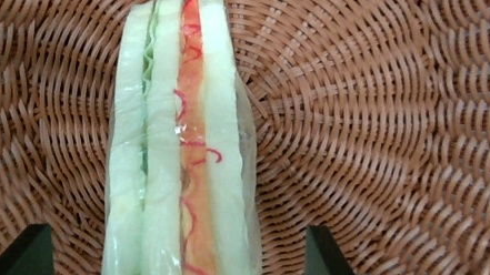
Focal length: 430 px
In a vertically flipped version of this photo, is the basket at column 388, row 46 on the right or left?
right
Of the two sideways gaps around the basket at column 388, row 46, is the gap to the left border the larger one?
yes
